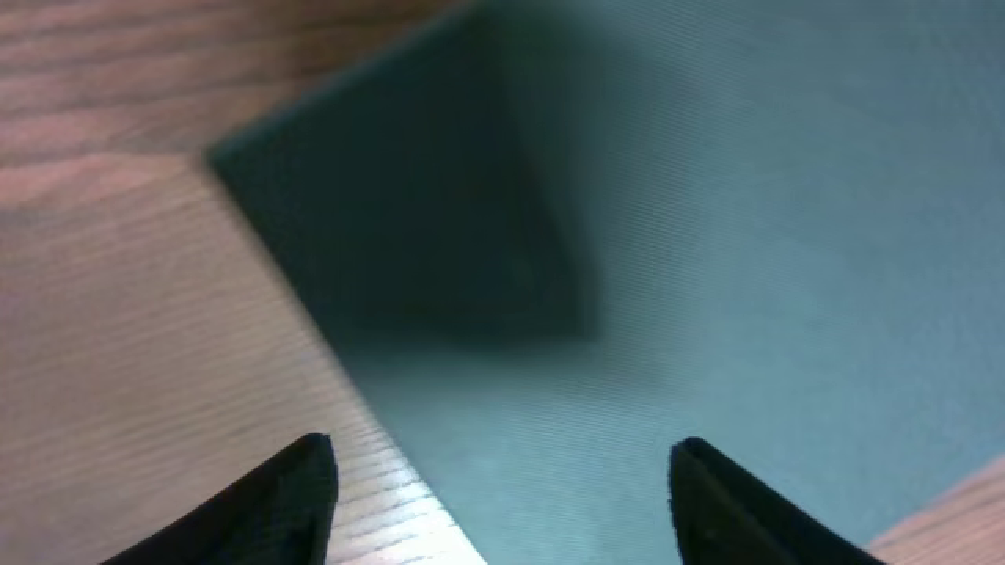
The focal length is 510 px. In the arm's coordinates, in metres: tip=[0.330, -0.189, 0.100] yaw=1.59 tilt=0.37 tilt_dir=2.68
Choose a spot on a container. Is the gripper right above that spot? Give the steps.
Container: at (754, 236)
Where the gripper would land: (482, 409)
Offset right in the picture ≈ 0.067 m
Offset up in the picture ≈ 0.042 m
Picture right, in the arm's axes = (cos(yaw), sin(yaw)) = (cos(1.59), sin(1.59)) = (-0.019, 1.000)
Picture up, in the arm's axes = (-sin(yaw), cos(yaw)) = (-1.000, -0.019)
Move = offset right × picture right + offset up × picture up = 0.067 × (-0.019, 1.000) + 0.042 × (-1.000, -0.019) = (-0.043, 0.066) m
New position = tip + move = (0.330, -0.189) + (-0.043, 0.066) = (0.287, -0.123) m
Length of the move = √((-0.043)² + 0.066²) = 0.079 m
Lined up (within 0.02 m)? 0.079 ≥ 0.02, so no
